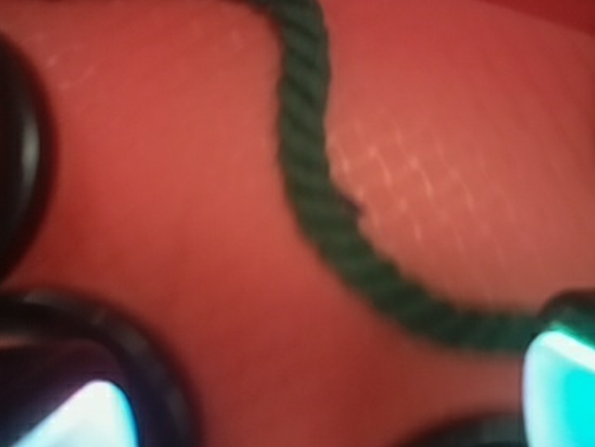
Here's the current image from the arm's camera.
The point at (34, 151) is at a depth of 5.4 in.
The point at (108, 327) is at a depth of 5.2 in.
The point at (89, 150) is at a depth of 5.7 in.
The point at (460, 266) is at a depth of 5.4 in.
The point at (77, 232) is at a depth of 5.6 in.
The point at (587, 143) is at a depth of 5.4 in.
